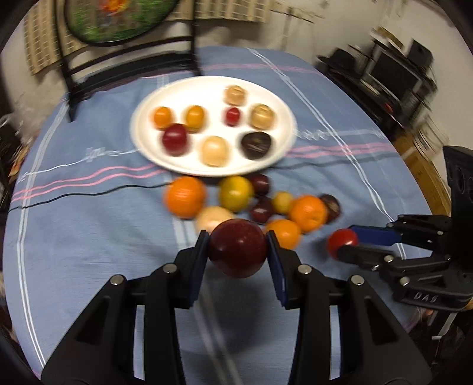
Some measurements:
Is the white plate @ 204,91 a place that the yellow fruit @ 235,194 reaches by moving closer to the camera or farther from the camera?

farther

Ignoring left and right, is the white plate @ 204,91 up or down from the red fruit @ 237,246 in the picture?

up

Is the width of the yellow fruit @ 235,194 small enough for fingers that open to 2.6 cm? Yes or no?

no

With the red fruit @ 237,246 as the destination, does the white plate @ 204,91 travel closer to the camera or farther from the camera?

closer

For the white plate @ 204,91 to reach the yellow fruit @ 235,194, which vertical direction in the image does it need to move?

down

